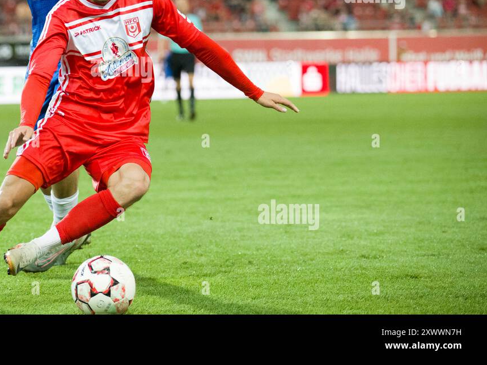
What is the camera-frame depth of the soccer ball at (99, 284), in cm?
458.2
